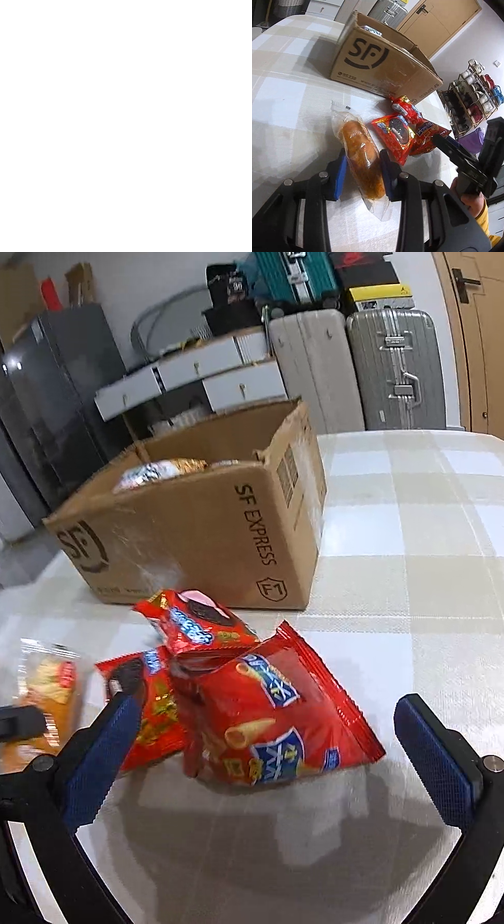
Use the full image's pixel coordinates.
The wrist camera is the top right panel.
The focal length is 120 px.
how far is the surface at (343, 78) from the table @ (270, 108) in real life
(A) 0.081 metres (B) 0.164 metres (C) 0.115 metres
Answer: C
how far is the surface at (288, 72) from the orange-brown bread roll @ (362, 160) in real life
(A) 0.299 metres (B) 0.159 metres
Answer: B
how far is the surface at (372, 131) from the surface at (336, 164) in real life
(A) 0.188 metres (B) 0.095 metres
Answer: B
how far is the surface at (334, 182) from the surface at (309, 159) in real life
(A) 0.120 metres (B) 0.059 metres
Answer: B
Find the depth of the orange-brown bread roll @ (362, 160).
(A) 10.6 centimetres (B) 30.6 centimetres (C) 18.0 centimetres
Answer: A
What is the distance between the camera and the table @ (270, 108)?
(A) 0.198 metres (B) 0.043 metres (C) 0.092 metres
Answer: C
